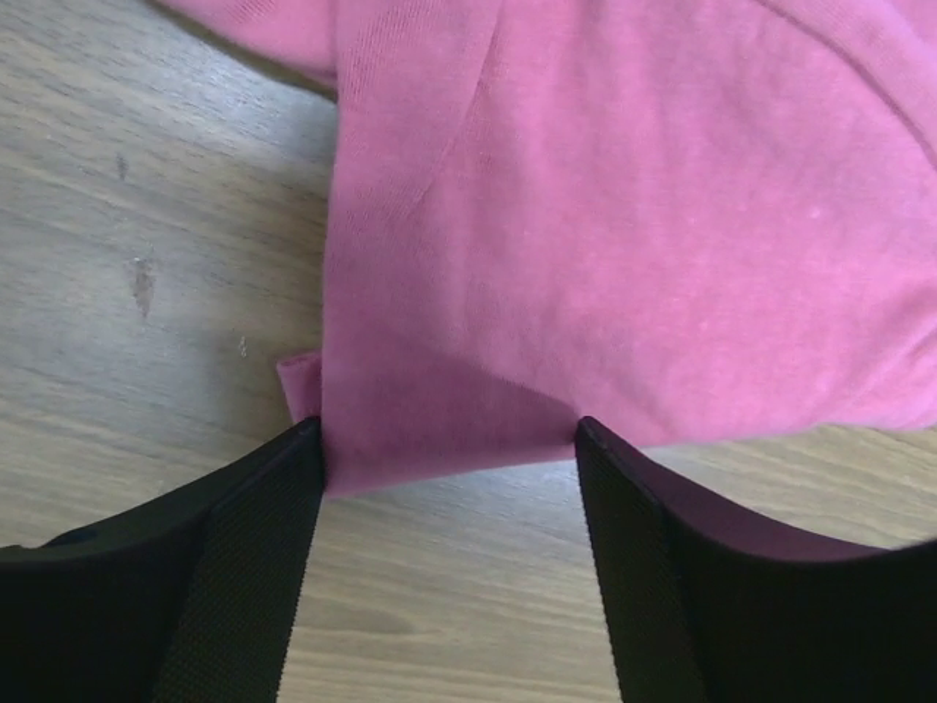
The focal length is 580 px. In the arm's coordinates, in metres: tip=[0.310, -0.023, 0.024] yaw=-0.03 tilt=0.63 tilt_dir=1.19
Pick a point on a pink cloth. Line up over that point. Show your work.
Pink cloth: at (649, 216)
Going straight down, the gripper lands at: (445, 426)
Offset right in the image ≈ 0.056 m
Offset up in the image ≈ 0.054 m
Image right, in the arm's axes = (cos(yaw), sin(yaw)) = (cos(-0.03), sin(-0.03)) = (1.000, -0.030)
Image up, in the arm's axes = (-sin(yaw), cos(yaw)) = (0.030, 1.000)
Move = offset right × image right + offset up × image up = 0.056 × (1.000, -0.030) + 0.054 × (0.030, 1.000) = (0.058, 0.052) m
New position = tip + move = (0.310, -0.023) + (0.058, 0.052) = (0.368, 0.029) m
Distance to move = √(0.058² + 0.052²) = 0.078 m
Lined up before the move (within 0.02 m)? 0.078 ≥ 0.02, so no
